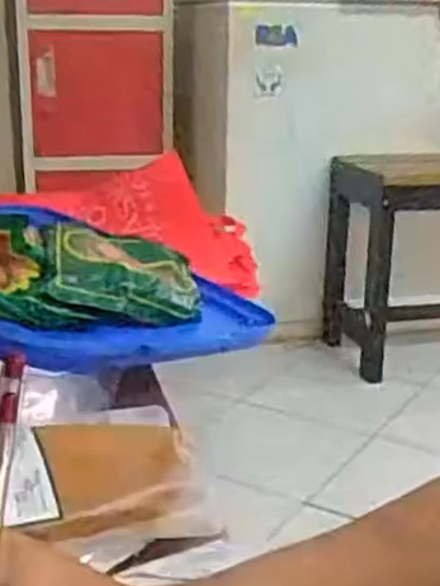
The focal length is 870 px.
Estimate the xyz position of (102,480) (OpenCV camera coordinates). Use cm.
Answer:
(-6.6, 10.5, 48.5)

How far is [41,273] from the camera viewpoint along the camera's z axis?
72.9 cm

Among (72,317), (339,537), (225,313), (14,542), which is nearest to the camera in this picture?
(14,542)

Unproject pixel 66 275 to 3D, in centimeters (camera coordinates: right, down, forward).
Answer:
(-13.0, -1.4, 73.5)

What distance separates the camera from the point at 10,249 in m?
0.747

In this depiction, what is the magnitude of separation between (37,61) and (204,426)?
3.249 feet

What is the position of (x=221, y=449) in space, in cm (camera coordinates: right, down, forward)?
(0.2, 33.3, 183.9)

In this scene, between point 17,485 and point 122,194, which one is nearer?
point 17,485

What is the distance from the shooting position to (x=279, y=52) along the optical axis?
6.479 ft

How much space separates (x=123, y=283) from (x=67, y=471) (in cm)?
28.8

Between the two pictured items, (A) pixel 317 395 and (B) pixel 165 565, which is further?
(A) pixel 317 395

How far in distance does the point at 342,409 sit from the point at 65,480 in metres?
1.442

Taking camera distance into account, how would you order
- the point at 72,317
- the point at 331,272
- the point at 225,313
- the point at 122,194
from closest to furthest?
the point at 72,317
the point at 225,313
the point at 122,194
the point at 331,272

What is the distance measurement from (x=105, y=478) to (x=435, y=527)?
7.68 inches

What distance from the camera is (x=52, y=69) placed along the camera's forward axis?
2115 mm

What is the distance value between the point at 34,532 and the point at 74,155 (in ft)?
6.245

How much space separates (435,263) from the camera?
77.35 inches

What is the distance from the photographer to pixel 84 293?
72.8 centimetres

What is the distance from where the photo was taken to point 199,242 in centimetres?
110.0

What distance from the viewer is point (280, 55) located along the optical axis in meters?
1.980

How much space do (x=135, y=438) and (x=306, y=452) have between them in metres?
1.377

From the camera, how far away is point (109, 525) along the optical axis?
0.465 meters
